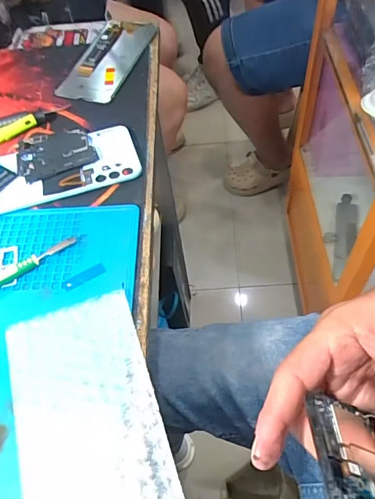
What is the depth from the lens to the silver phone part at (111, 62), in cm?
48.3
